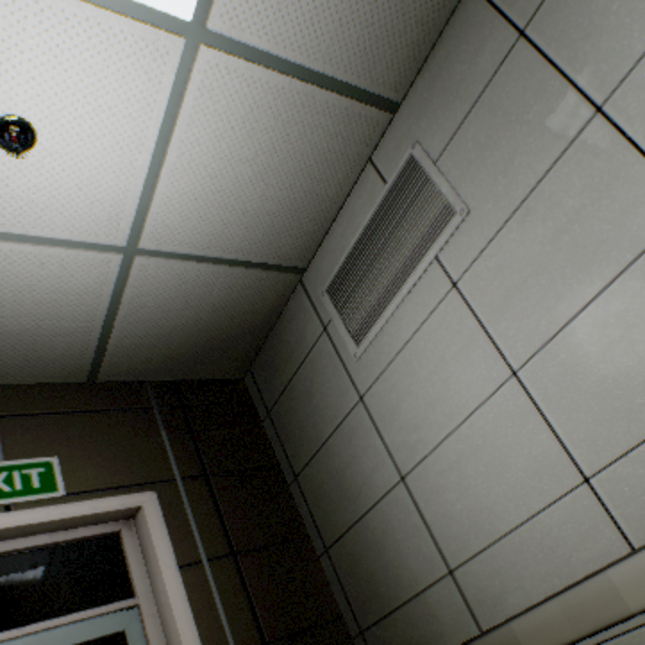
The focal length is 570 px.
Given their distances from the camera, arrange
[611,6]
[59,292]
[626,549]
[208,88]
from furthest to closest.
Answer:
1. [59,292]
2. [208,88]
3. [611,6]
4. [626,549]

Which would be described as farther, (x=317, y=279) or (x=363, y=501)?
(x=317, y=279)

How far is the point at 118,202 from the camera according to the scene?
2.59m

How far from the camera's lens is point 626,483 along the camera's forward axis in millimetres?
1809

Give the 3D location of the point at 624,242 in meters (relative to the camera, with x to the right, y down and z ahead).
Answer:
(1.00, -0.25, 1.89)

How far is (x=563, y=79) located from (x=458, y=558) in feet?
6.28

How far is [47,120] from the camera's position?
224 cm

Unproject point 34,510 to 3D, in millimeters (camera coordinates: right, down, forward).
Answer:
(-1360, 905, 2691)

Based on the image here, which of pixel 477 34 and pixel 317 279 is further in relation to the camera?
pixel 317 279

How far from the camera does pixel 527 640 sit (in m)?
2.00

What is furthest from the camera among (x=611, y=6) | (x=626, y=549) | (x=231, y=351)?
(x=231, y=351)

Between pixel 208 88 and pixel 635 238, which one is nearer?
pixel 635 238

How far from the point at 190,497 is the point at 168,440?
15.2 inches

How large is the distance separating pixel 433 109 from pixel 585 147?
80cm

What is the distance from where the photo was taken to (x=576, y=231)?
2037 millimetres

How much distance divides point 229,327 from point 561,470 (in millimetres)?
2116

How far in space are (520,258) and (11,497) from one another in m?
2.52

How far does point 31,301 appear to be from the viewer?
2.79 m

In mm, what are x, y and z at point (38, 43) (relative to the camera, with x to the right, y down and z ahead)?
(-908, -873, 2065)

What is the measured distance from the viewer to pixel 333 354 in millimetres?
3155

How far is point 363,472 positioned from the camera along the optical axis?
2.90 meters

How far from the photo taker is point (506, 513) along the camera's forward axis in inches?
85.8

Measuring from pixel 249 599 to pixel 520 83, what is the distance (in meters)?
2.66
